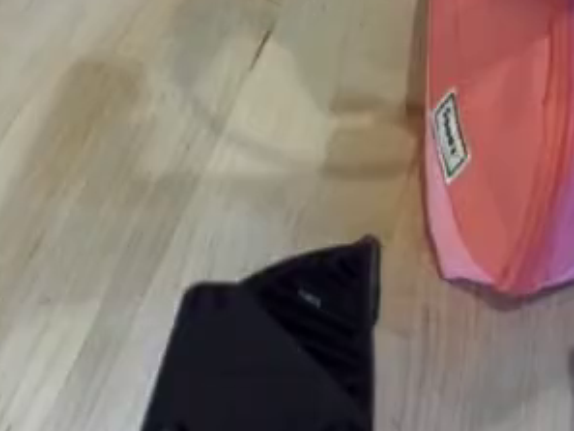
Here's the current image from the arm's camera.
Along the camera's viewing axis, the surface at (x=203, y=47) is 37.1 centimetres out.
The camera depth at the surface at (x=4, y=298) is 30.5 centimetres.
As for the surface at (x=217, y=114) and the surface at (x=449, y=271), the farther away is the surface at (x=217, y=114).
The camera's distance to the surface at (x=545, y=302) comes out to 30.0 centimetres.
